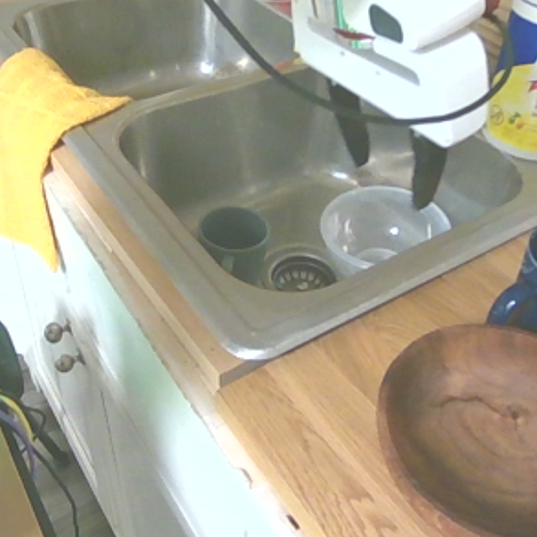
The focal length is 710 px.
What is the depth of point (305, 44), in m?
0.620
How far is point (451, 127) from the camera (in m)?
0.487
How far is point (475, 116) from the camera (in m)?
0.492
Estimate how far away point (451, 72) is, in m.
0.469
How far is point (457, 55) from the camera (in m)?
0.468
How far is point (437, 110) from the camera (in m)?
0.490
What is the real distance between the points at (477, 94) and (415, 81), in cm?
4.3
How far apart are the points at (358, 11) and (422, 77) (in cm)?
6.3
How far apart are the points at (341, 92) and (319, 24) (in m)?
0.064
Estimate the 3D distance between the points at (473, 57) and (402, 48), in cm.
4.7
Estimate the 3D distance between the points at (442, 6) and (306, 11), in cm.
15.5
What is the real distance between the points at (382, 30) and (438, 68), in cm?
4.6
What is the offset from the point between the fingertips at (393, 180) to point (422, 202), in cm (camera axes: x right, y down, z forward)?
1.4, 1.9, -4.5
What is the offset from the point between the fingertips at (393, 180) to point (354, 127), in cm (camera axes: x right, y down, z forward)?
-3.4, -4.8, 0.3
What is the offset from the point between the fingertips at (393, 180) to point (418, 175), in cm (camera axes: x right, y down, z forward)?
0.6, -0.4, -6.7
